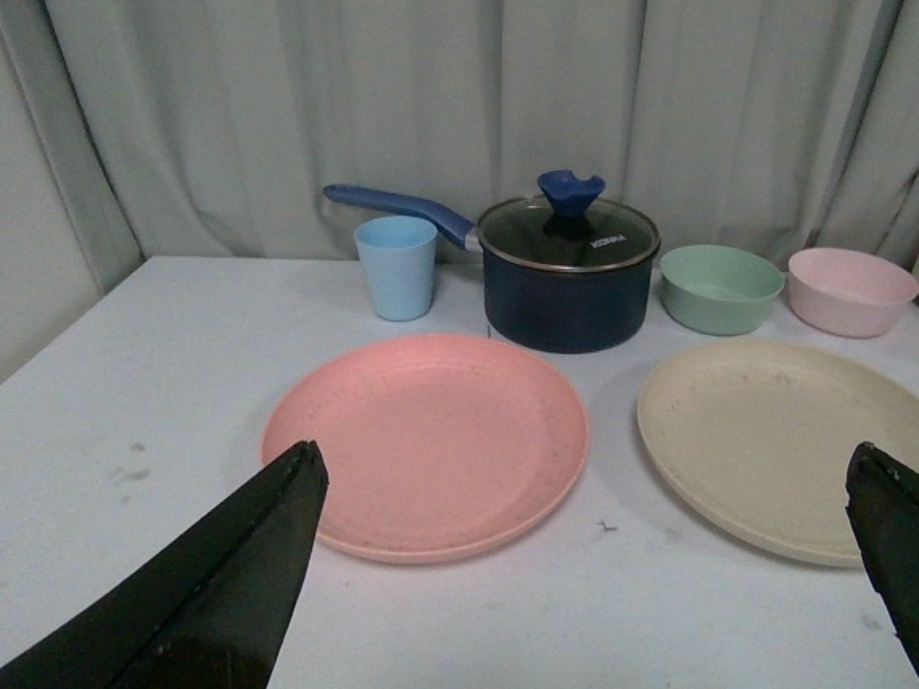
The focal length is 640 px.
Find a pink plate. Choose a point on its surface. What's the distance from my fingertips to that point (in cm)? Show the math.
Where the fingertips would meet: pixel (570, 447), depth ≈ 10.2 cm
Pink plate: pixel (453, 438), depth ≈ 48.1 cm
Ahead = object depth − fingertip depth = 48.1 − 10.2 = 37.9 cm
Right of the fingertips ≈ -5.5 cm
Down from the fingertips ≈ 7.3 cm
Total distance = √(ahead² + right² + down²) = √(37.9² + (-5.5)² + 7.3²) = 39.0 cm
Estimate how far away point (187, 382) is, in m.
0.540
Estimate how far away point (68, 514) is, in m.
0.416
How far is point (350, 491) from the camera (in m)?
0.433
